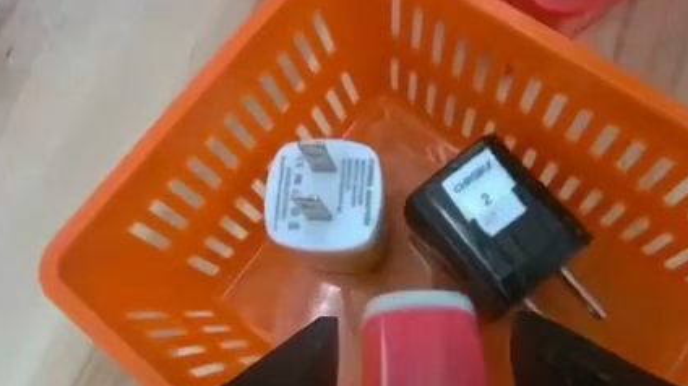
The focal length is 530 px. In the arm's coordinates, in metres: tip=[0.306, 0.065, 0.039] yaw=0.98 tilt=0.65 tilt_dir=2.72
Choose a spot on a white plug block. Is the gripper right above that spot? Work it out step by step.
White plug block: at (323, 198)
Going straight down, the gripper lands at: (433, 339)
Gap right in the image ≈ -0.028 m
Gap up in the image ≈ 0.038 m
Image right, in the arm's axes = (cos(yaw), sin(yaw)) = (cos(0.98), sin(0.98)) = (0.557, 0.830)
Image up, in the arm's axes = (-sin(yaw), cos(yaw)) = (-0.830, 0.557)
Move = gap right · image right + gap up · image up = -0.028 · (0.557, 0.830) + 0.038 · (-0.830, 0.557) = (-0.047, -0.002) m
Goal = tip + move = (0.306, 0.065) + (-0.047, -0.002) = (0.259, 0.063) m
Distance to move = √((-0.047)² + (-0.002)²) = 0.047 m
Lined up (within 0.02 m)? 0.047 ≥ 0.02, so no
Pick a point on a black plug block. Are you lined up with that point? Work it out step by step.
Black plug block: at (494, 231)
Going straight down, the gripper lands at: (433, 339)
Gap right in the image ≈ 0.016 m
Gap up in the image ≈ 0.029 m
Image right, in the arm's axes = (cos(yaw), sin(yaw)) = (cos(0.98), sin(0.98)) = (0.557, 0.830)
Image up, in the arm's axes = (-sin(yaw), cos(yaw)) = (-0.830, 0.557)
Move = gap right · image right + gap up · image up = 0.016 · (0.557, 0.830) + 0.029 · (-0.830, 0.557) = (-0.015, 0.029) m
Goal = tip + move = (0.306, 0.065) + (-0.015, 0.029) = (0.291, 0.094) m
Distance to move = √((-0.015)² + 0.029²) = 0.033 m
Lined up (within 0.02 m)? 0.033 ≥ 0.02, so no
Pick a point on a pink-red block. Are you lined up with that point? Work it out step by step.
Pink-red block: at (421, 377)
Going straight down, the gripper lands at: (433, 339)
Gap right in the image ≈ -0.003 m
Gap up in the image ≈ -0.008 m
Image right, in the arm's axes = (cos(yaw), sin(yaw)) = (cos(0.98), sin(0.98)) = (0.557, 0.830)
Image up, in the arm's axes = (-sin(yaw), cos(yaw)) = (-0.830, 0.557)
Move = gap right · image right + gap up · image up = -0.003 · (0.557, 0.830) + (-0.008) · (-0.830, 0.557) = (0.005, -0.007) m
Goal = tip + move = (0.306, 0.065) + (0.005, -0.007) = (0.311, 0.058) m
Distance to move = √(0.005² + (-0.007)²) = 0.009 m
Lined up (within 0.02 m)? 0.009 < 0.02, so yes
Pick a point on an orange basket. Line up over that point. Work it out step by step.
Orange basket: at (185, 190)
Going straight down, the gripper lands at: (433, 339)
Gap right in the image ≈ -0.062 m
Gap up in the image ≈ 0.039 m
Image right, in the arm's axes = (cos(yaw), sin(yaw)) = (cos(0.98), sin(0.98)) = (0.557, 0.830)
Image up, in the arm's axes = (-sin(yaw), cos(yaw)) = (-0.830, 0.557)
Move = gap right · image right + gap up · image up = -0.062 · (0.557, 0.830) + 0.039 · (-0.830, 0.557) = (-0.067, -0.030) m
Goal = tip + move = (0.306, 0.065) + (-0.067, -0.030) = (0.239, 0.035) m
Distance to move = √((-0.067)² + (-0.030)²) = 0.073 m
Lined up before moving (within 0.02 m)? 0.073 ≥ 0.02, so no
